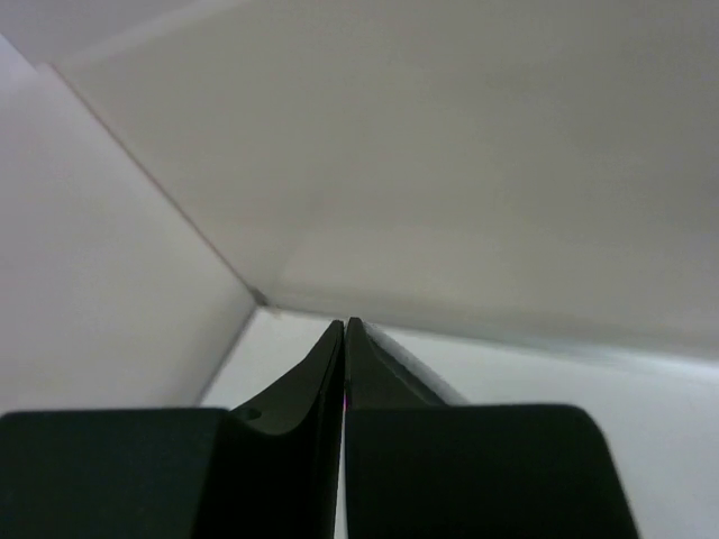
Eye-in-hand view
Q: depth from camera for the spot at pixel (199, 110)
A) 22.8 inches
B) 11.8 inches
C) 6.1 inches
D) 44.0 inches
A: A
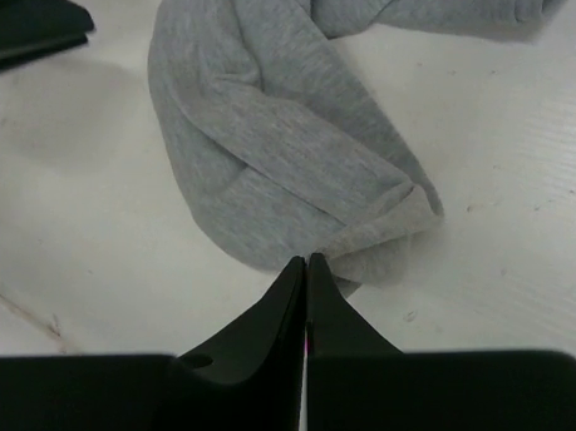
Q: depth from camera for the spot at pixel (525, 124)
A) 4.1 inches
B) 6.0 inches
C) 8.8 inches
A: C
